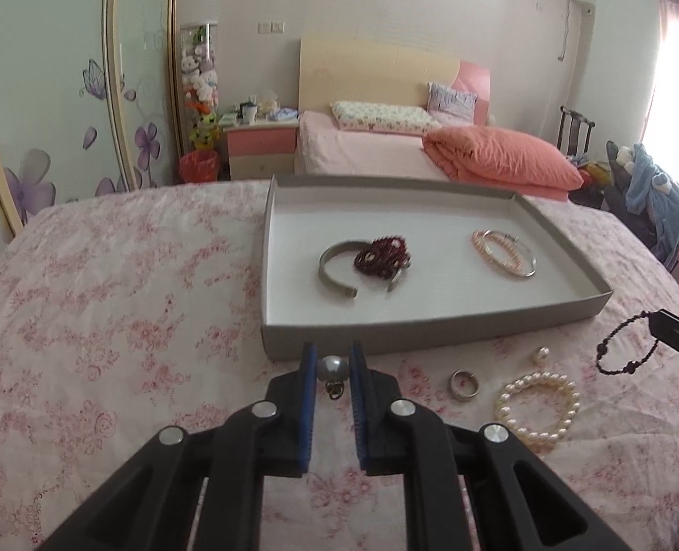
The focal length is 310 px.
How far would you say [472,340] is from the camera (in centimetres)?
20.4

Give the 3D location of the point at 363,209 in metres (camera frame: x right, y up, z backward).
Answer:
(0.027, 0.074, -0.333)

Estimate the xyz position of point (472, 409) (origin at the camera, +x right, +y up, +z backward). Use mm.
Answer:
(85, -84, -167)

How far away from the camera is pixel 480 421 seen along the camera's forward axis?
0.525 ft

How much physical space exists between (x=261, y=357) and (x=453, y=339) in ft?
0.42

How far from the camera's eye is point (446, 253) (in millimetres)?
287

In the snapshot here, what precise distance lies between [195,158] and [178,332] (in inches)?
73.62

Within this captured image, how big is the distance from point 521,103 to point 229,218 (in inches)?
115.61

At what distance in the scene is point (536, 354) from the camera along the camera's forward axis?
0.637 ft

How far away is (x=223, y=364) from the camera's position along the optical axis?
0.18 metres

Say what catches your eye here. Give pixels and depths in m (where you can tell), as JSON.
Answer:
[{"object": "white pearl bracelet", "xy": [538, 416]}, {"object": "silver bangle", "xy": [502, 252]}, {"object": "dark red bead bracelet", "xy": [381, 252]}, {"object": "grey tray", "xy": [384, 337], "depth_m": 0.182}, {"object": "pearl earring", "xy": [331, 369], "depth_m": 0.120}, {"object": "silver ring", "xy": [464, 385]}]

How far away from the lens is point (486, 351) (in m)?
0.20

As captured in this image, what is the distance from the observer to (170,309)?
8.12 inches

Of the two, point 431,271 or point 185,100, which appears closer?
point 431,271

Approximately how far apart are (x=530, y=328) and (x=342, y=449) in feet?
0.57

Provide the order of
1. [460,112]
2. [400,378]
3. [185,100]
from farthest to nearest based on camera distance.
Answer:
[460,112], [185,100], [400,378]

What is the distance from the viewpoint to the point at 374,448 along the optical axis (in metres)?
0.06

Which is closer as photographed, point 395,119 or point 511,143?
point 511,143
